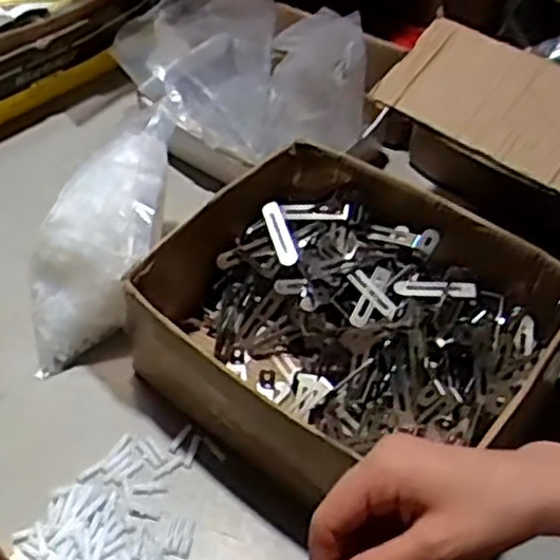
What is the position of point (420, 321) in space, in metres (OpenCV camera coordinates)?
(0.121, 0.036, 0.700)

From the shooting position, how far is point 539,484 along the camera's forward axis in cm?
42.0

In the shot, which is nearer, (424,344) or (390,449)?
(390,449)

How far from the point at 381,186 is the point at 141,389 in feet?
0.967

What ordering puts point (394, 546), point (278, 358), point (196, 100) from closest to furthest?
point (394, 546), point (278, 358), point (196, 100)

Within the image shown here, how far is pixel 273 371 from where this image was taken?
722 mm

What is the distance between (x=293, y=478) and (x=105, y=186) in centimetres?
30.4

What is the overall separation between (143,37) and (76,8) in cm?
8.5

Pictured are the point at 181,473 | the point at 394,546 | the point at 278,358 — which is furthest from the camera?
the point at 278,358

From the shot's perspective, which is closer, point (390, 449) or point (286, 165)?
point (390, 449)

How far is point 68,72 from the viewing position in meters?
0.944

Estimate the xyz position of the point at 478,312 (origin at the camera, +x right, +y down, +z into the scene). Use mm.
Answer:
(176, 29, 722)

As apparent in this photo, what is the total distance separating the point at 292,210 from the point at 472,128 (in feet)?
0.598

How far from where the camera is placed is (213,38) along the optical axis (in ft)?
3.244

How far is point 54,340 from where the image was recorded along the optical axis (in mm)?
718

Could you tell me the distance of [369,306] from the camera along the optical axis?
2.327 feet

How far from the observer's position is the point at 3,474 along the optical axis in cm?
67.8

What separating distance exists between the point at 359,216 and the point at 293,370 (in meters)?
0.169

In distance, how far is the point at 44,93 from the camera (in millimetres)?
956

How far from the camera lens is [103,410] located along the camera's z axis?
0.717 metres

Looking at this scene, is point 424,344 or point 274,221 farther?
point 274,221

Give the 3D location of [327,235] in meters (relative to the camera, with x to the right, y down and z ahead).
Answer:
(0.044, -0.043, 0.765)

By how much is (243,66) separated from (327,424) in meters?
0.511
